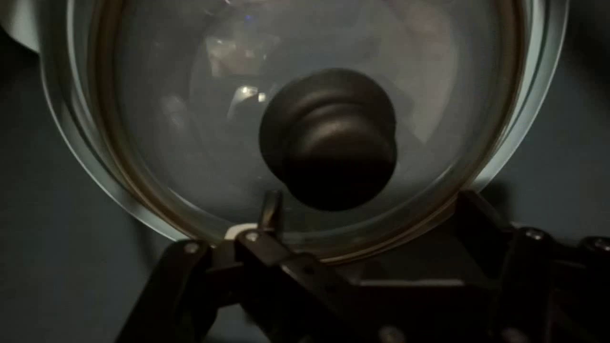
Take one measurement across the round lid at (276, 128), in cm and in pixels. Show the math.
Actual size ≈ 17.3 cm
Edge pixels: (106, 128), (503, 128)
Size in the image = 503 - 106 = 397 px
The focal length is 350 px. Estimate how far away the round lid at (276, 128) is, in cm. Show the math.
Depth = focal length * actual size / size in the image = 350 * 17.3 / 397 = 15.3 cm
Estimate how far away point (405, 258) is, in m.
0.189
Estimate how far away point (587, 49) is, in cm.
16.4
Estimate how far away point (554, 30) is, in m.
0.150
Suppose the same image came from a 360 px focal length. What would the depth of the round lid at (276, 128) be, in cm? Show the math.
Depth = focal length * actual size / size in the image = 360 * 17.3 / 397 = 15.7 cm
